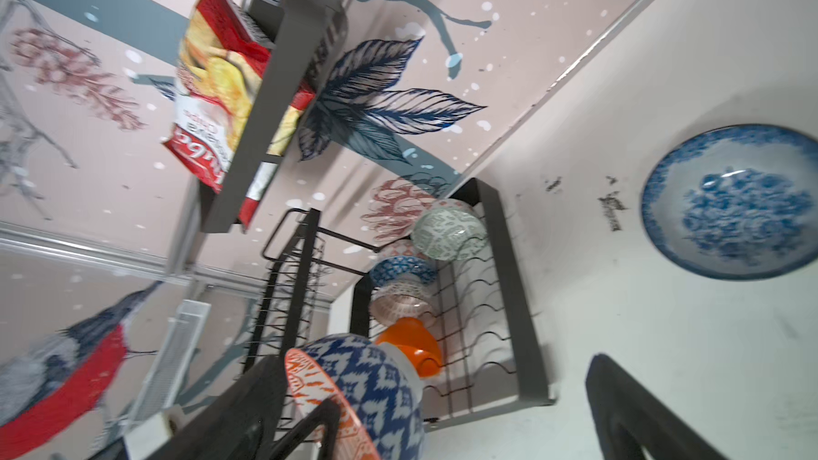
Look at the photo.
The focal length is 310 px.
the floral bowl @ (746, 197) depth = 26.0 cm
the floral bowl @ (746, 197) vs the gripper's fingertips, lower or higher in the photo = higher
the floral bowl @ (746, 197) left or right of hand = right
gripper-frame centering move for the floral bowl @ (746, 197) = 26.6 cm right, 3.2 cm down
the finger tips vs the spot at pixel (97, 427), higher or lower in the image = higher
